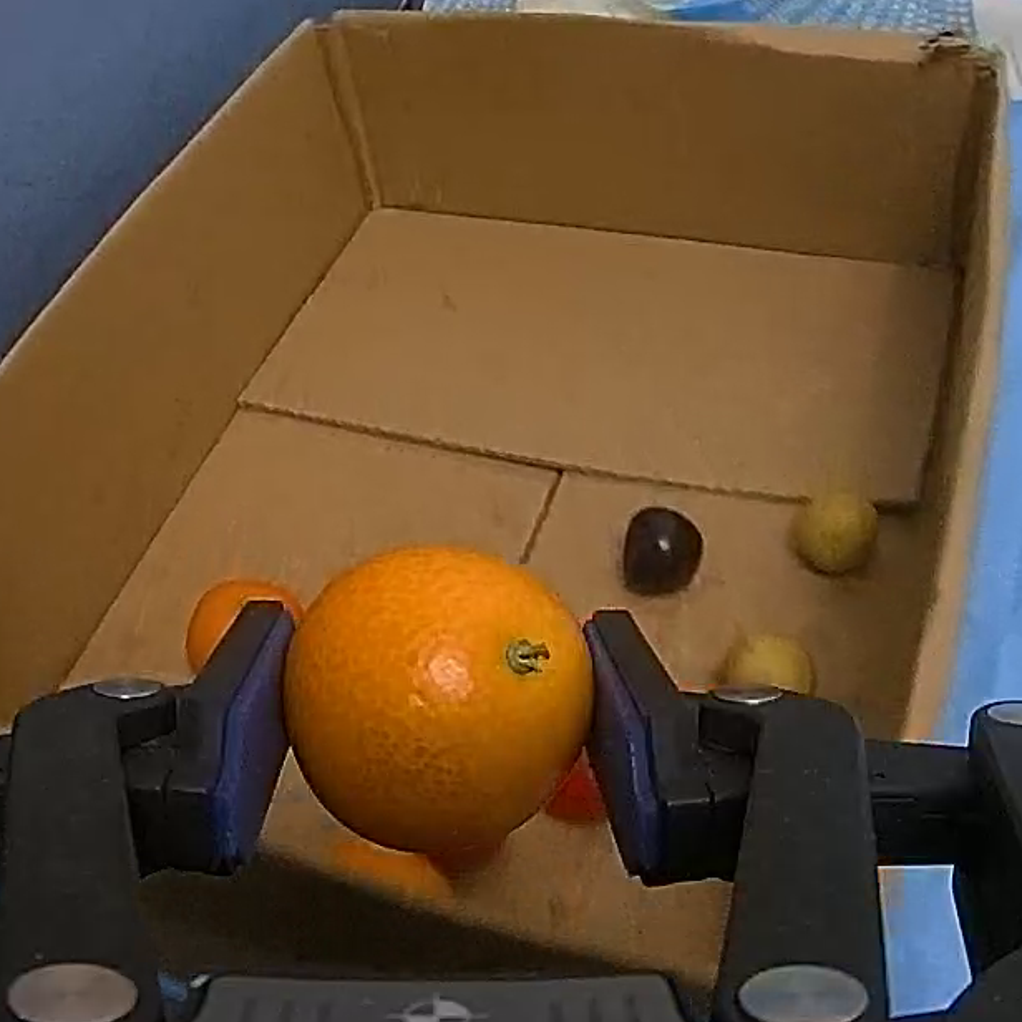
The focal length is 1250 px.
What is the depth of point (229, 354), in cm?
47.5
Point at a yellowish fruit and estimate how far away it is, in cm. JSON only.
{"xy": [835, 528], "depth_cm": 36.5}
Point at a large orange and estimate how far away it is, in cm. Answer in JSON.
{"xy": [438, 677], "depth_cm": 11.7}
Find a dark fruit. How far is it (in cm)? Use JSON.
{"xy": [661, 551], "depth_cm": 37.4}
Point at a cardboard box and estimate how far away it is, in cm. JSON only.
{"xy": [485, 281], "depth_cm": 51.3}
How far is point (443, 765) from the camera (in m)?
0.114
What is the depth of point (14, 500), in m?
0.373
